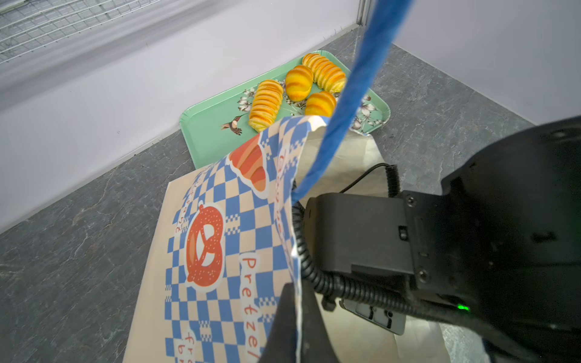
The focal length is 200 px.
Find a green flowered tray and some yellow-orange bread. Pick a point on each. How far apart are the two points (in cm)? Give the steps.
Green flowered tray: pixel (216, 129), depth: about 50.1 cm
Yellow-orange bread: pixel (329, 76), depth: about 50.4 cm
Offset in the image plane: about 30.4 cm
Depth offset = 50.4 - 50.1 = 0.3 cm
Straight-line distance = sqrt(offset in the image plane^2 + depth offset^2) = sqrt(30.4^2 + 0.3^2) = 30.4 cm
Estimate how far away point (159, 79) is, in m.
0.453
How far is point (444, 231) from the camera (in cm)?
11.8
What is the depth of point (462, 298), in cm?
10.6
